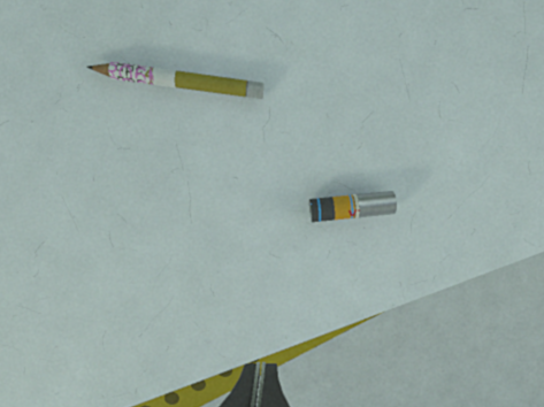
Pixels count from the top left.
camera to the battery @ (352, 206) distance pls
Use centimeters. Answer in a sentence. The distance between the lens and the battery @ (352, 206) is 29.3 cm.
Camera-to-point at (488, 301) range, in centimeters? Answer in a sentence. From where the picture was taken, the point at (488, 301) is about 132.6 cm away.
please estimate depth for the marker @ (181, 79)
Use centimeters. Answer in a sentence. The depth of the marker @ (181, 79) is 28.6 cm.
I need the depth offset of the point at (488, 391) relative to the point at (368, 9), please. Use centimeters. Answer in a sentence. From the viewpoint, the point at (488, 391) is farther than the point at (368, 9) by approximately 109.5 cm.
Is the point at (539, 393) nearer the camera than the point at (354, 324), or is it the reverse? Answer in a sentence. The nearer to the camera, of the point at (539, 393) and the point at (354, 324), is the point at (354, 324).
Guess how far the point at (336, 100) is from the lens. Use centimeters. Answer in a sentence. The estimated depth of the point at (336, 100) from the camera is 29.9 cm.
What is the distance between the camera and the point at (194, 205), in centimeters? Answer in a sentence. The camera's distance to the point at (194, 205) comes out to 31.2 cm.
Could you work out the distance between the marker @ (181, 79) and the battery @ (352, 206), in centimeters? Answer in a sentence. The marker @ (181, 79) and the battery @ (352, 206) are 15.1 cm apart.
